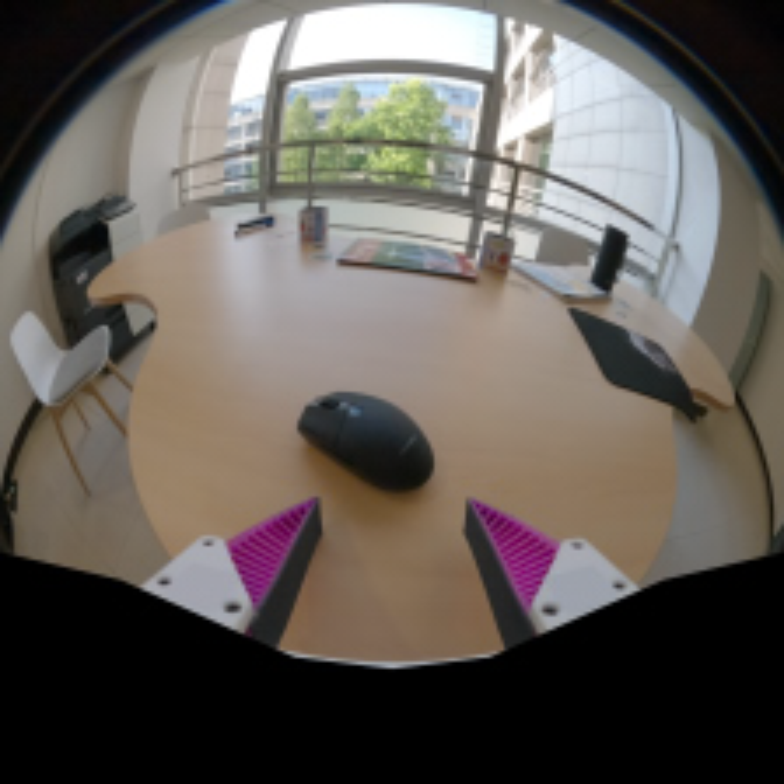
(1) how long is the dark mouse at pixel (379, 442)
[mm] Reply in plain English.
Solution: The longest visible dimension of the dark mouse at pixel (379, 442) is 103 millimeters.
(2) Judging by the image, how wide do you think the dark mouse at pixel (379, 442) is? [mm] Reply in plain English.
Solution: The dark mouse at pixel (379, 442) is roughly 50 millimeters across.
